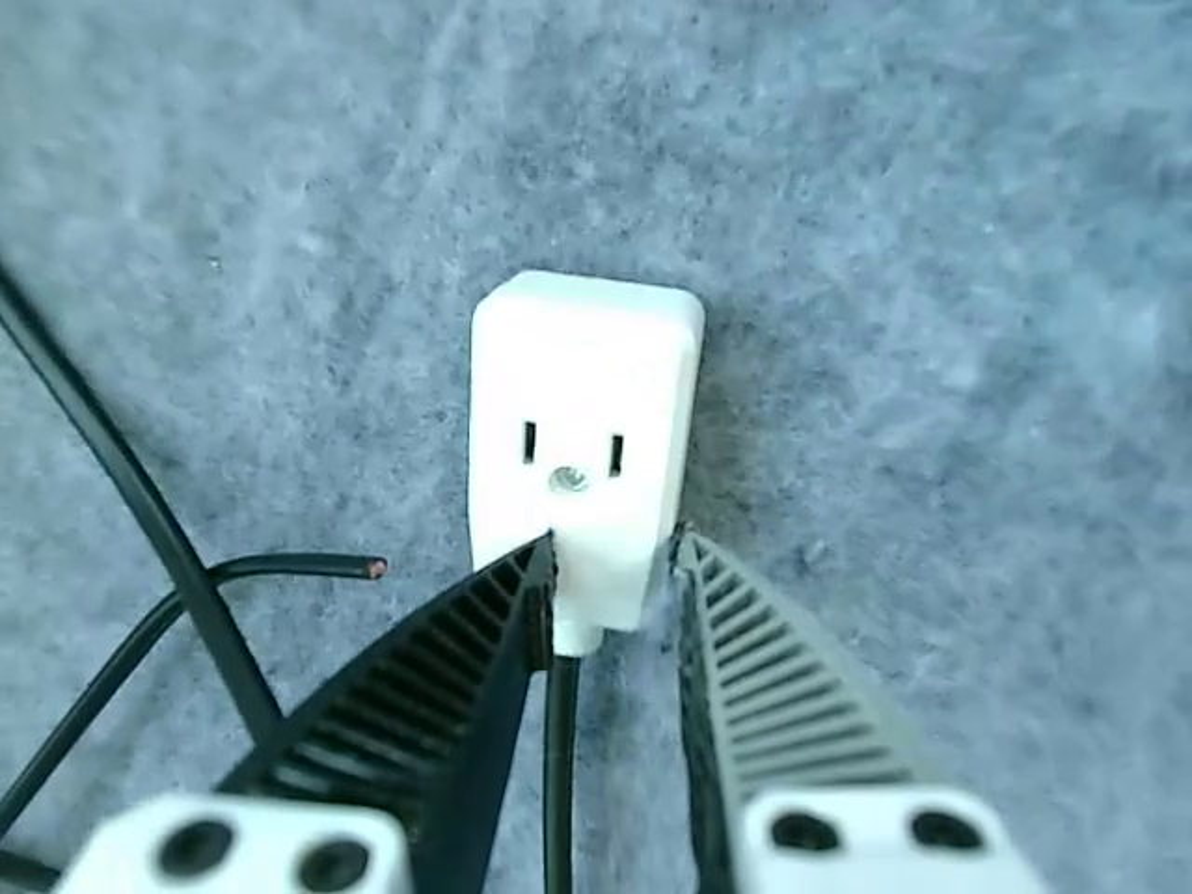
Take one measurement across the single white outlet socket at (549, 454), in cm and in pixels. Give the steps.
Real span ≈ 3.1 cm
Opposite edges: (470, 444), (683, 473)
Apparent span = √((683 - 470)² + (473 - 444)²) = 215 px
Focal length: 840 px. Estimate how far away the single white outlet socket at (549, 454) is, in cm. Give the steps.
Distance from the camera = focal length × real span / apparent span = 840 × 3.1 / 215 = 12.1 cm
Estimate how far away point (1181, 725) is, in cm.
13.3
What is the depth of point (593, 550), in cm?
12.4
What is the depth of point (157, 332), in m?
0.137
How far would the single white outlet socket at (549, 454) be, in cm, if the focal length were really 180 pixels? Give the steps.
Distance from the camera = focal length × real span / apparent span = 180 × 3.1 / 215 = 2.6 cm
